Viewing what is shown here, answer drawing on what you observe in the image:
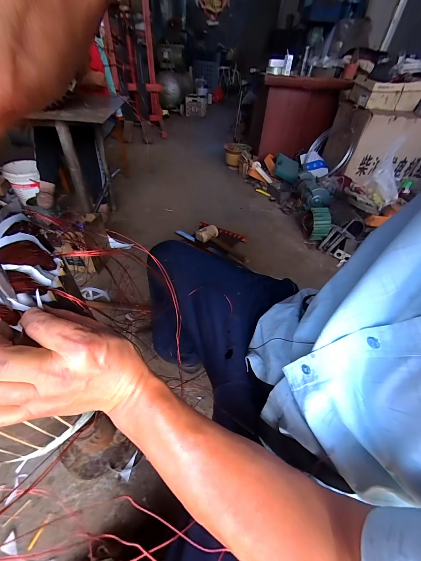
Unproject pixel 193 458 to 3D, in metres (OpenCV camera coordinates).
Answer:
(-0.015, 0.159, 0.208)

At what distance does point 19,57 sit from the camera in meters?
0.086

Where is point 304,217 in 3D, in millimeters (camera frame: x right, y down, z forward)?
(569, -381, 1413)

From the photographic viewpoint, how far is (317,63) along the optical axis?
4.467 feet

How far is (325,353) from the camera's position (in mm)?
252

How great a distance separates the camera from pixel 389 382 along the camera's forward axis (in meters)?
0.214

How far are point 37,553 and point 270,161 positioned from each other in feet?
7.020

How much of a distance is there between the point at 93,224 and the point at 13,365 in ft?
3.682

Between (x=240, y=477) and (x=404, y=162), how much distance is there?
1946mm

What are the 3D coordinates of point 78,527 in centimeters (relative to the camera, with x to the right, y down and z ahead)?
(-31.0, 58.1, 54.6)

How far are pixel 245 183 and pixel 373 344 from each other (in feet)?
6.117

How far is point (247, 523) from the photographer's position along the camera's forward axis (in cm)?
19.1

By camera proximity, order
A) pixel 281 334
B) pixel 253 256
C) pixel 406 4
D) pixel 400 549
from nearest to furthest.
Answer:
1. pixel 400 549
2. pixel 281 334
3. pixel 253 256
4. pixel 406 4

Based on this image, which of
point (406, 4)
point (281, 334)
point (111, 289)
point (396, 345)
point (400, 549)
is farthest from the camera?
point (406, 4)

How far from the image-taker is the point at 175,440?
214 millimetres

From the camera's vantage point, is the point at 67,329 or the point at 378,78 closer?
the point at 67,329

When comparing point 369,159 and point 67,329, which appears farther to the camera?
point 369,159

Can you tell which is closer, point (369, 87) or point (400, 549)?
point (400, 549)

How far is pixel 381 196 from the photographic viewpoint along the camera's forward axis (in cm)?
122.1

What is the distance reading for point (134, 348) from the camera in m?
0.244

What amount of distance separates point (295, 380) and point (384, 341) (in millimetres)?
108

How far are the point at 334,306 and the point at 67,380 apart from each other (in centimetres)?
28.9

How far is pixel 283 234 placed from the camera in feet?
4.662
